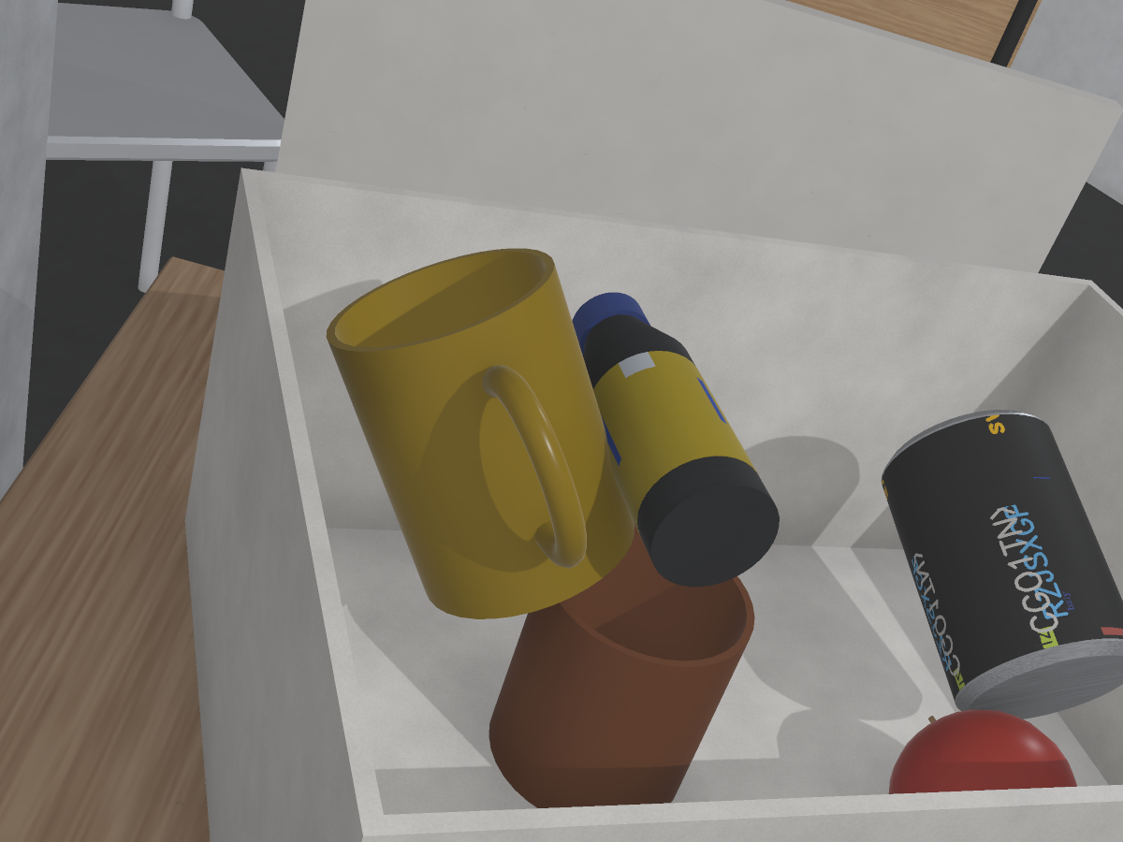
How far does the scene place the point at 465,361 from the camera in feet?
1.407

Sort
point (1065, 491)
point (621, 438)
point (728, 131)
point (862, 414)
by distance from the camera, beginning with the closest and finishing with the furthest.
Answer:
1. point (621, 438)
2. point (1065, 491)
3. point (862, 414)
4. point (728, 131)

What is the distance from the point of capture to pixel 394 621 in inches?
22.65

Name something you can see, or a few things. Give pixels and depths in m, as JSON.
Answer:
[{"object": "mug", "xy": [613, 696], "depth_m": 0.477}, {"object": "can", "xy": [1006, 565], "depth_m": 0.528}]

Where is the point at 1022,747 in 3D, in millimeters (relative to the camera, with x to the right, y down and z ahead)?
(171, 121, 508)

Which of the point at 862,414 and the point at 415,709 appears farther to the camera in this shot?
the point at 862,414

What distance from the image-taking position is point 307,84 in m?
1.088

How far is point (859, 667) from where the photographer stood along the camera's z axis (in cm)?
63.5

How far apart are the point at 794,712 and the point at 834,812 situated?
11.17 inches

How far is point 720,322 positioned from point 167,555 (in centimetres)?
25.7

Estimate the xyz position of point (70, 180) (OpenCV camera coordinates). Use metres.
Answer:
(-0.873, -0.429, 2.437)

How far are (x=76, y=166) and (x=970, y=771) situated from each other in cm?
231.0

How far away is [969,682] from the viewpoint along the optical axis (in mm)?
527

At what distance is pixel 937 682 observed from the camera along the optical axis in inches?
25.27

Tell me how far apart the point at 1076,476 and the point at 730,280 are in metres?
0.200

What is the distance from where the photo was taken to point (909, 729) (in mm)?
609

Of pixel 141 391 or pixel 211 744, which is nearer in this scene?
pixel 211 744

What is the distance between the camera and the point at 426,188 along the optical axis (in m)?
1.130
